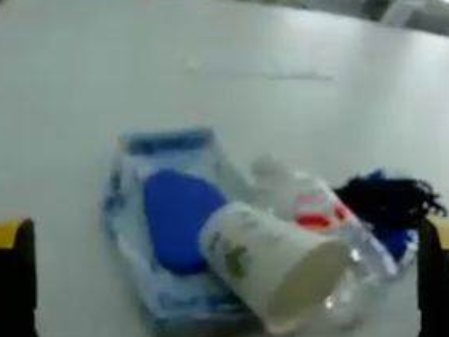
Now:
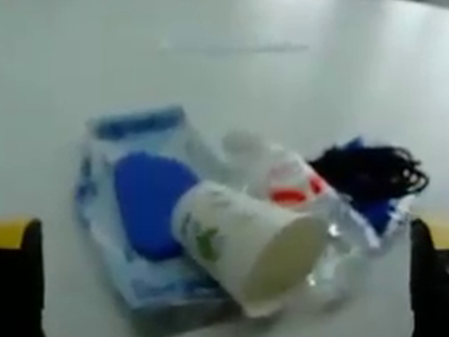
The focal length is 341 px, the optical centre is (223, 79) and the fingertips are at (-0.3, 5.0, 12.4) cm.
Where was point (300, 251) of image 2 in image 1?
[324, 273]
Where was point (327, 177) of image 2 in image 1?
[351, 205]
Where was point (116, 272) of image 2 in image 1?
[142, 284]
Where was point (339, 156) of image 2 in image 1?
[362, 186]
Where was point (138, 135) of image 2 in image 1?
[167, 153]
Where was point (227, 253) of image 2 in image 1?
[254, 272]
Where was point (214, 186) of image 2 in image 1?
[242, 207]
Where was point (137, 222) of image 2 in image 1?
[164, 237]
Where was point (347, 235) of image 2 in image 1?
[367, 260]
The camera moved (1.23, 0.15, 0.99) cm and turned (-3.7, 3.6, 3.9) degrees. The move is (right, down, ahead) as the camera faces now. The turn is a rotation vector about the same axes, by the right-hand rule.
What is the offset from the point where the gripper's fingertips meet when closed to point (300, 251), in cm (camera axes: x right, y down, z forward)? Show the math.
Same point in image 1: (324, 273)
Lens distortion: too large to triangulate
Depth by eye ≈ 18.2 cm
Right of the camera ≈ 4.6 cm
Down from the camera ≈ 10.3 cm
From the fingertips = (right, down, depth) - fingertips = (4.6, 10.3, 18.2) - (-0.3, 5.0, 12.4) = (4.9, 5.3, 5.8) cm
If I closed now, would that point be between the fingertips? no
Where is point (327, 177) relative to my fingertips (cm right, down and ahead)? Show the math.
Same point in image 1: (351, 205)
Lens distortion: too large to triangulate
Depth by eye ≈ 29.8 cm
Right of the camera ≈ 9.7 cm
Down from the camera ≈ 9.1 cm
From the fingertips = (right, down, depth) - fingertips = (9.7, 9.1, 29.8) - (-0.3, 5.0, 12.4) = (10.0, 4.1, 17.4) cm
If I closed now, would that point be between the fingertips? no
